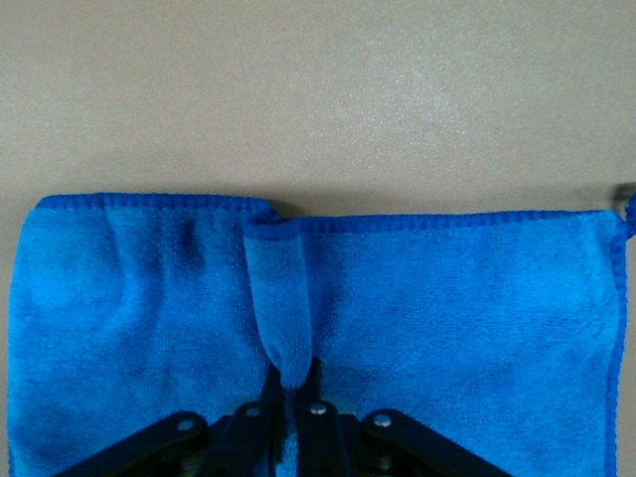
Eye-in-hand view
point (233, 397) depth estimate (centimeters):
14.7
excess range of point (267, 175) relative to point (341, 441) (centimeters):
4.5
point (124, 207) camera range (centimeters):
13.7
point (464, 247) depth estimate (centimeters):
14.0
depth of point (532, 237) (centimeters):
14.0
